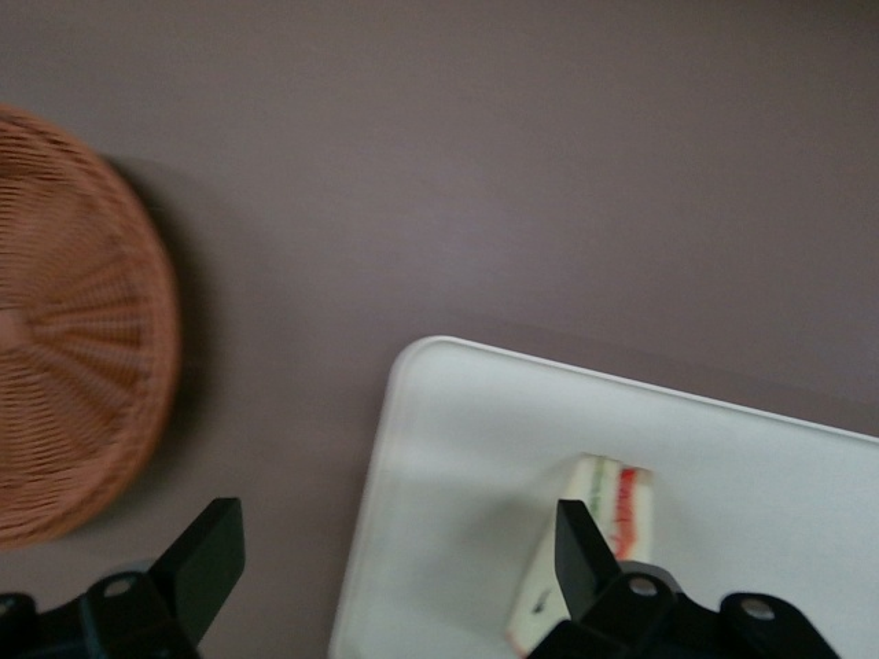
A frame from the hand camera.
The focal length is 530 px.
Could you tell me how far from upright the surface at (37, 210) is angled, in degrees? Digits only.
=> 88
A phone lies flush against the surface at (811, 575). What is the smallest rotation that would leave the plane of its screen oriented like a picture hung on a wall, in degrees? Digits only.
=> 89
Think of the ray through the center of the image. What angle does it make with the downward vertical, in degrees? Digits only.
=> 5
